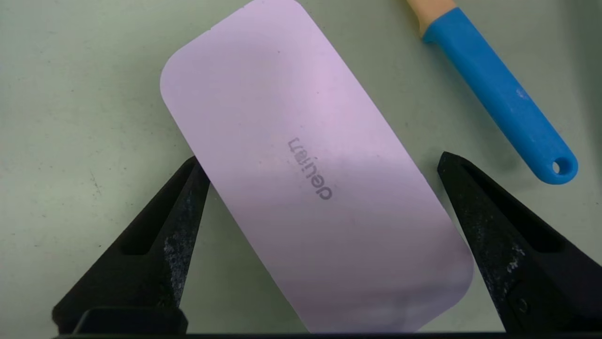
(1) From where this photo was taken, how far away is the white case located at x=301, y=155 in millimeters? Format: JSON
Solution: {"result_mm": 99}
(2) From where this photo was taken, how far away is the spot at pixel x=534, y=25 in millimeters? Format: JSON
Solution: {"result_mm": 130}
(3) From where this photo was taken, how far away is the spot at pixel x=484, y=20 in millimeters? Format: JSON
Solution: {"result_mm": 131}
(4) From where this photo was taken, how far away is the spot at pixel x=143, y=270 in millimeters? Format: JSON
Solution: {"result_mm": 70}
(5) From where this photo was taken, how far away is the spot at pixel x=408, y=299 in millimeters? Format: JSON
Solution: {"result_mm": 101}
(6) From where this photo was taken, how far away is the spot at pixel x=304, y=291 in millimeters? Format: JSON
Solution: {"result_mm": 101}
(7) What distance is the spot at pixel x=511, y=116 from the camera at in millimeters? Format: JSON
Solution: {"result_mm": 111}
